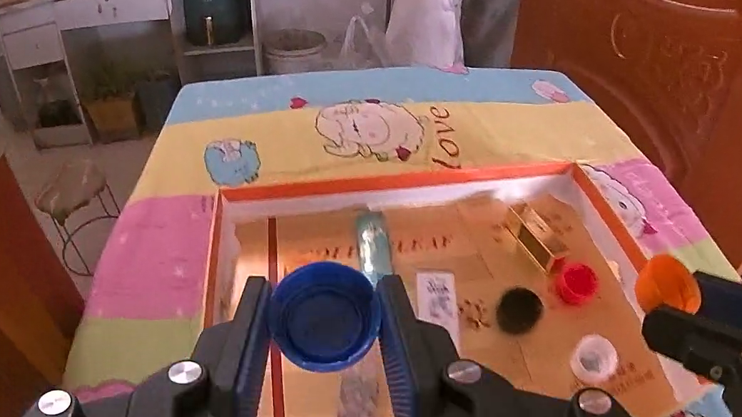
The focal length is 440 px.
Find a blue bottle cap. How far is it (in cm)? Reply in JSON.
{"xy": [324, 316], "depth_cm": 11.5}
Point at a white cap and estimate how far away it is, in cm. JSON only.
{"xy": [593, 359], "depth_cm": 21.2}
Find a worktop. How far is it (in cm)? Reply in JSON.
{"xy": [160, 240], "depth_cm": 31.8}
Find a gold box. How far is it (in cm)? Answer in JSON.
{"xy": [536, 240], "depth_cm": 28.4}
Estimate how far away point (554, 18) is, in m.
0.869
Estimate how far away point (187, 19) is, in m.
1.598
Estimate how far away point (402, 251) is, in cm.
30.2
